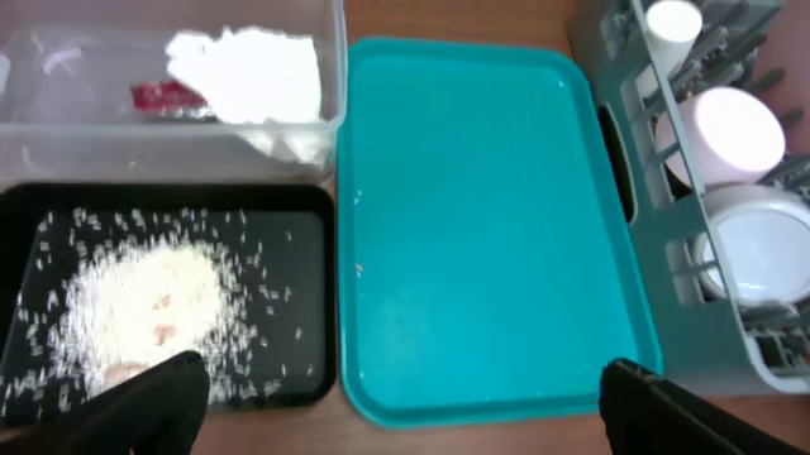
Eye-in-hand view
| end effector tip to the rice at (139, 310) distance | 337 mm |
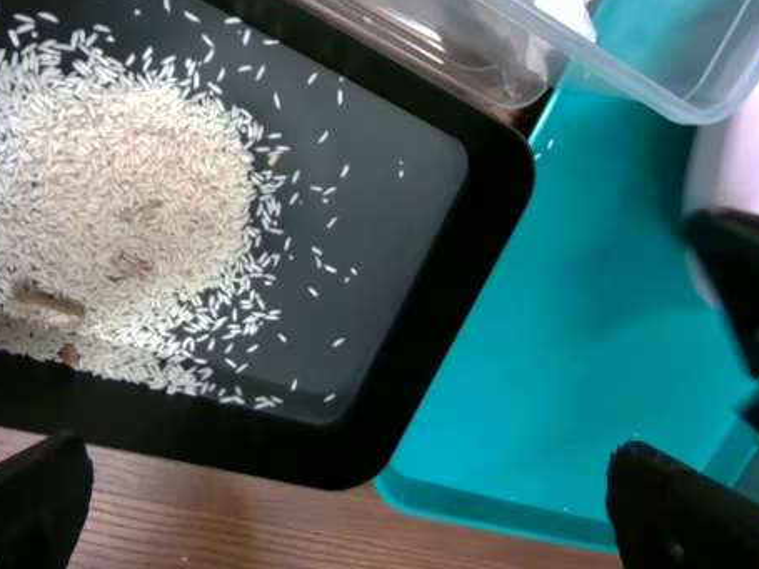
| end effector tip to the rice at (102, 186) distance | 176 mm |
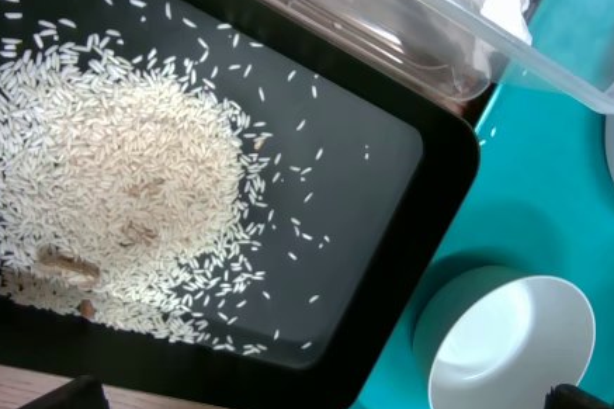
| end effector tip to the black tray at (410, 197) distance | 193 mm |
